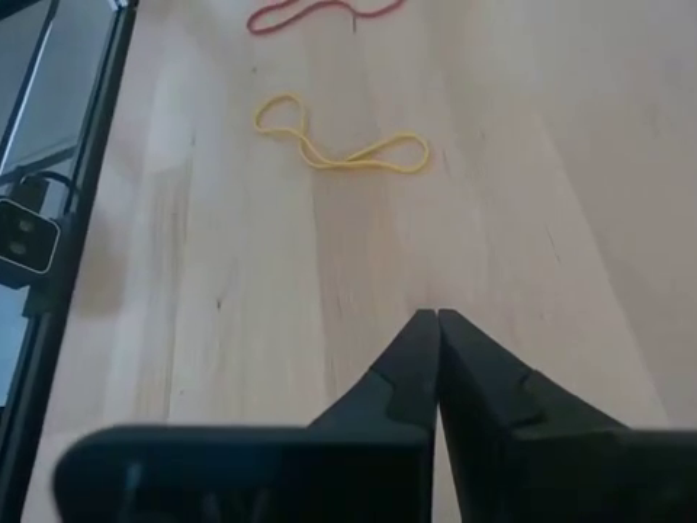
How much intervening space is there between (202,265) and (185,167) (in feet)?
0.305

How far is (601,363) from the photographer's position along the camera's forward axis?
187 mm

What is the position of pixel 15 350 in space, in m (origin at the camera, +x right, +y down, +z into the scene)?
(-0.218, 0.059, 0.329)

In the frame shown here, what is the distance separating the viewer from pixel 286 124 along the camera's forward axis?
0.333 metres

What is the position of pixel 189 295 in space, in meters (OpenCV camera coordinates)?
(-0.095, 0.021, 0.295)

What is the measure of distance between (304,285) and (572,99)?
0.594ft

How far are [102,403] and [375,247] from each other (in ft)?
0.597

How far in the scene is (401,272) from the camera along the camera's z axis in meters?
0.244

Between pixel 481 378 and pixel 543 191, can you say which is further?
pixel 543 191

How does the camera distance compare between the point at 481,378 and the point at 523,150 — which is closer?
the point at 481,378

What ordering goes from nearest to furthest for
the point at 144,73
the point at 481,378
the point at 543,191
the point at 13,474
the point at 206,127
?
the point at 481,378 → the point at 543,191 → the point at 13,474 → the point at 206,127 → the point at 144,73

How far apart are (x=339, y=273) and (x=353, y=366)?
53mm

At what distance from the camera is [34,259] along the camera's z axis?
331 mm

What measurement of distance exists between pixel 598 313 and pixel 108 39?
0.523 metres

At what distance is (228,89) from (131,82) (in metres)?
0.125

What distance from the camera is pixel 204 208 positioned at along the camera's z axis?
327 millimetres

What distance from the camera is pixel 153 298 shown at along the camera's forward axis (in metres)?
0.306

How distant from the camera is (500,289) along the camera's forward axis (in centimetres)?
21.9

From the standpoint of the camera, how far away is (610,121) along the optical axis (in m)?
0.235

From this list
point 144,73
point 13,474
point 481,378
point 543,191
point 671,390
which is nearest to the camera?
point 481,378

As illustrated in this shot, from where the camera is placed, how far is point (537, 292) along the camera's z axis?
211 millimetres

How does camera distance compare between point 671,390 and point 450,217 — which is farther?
point 450,217

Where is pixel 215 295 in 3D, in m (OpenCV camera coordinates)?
(-0.078, 0.020, 0.287)
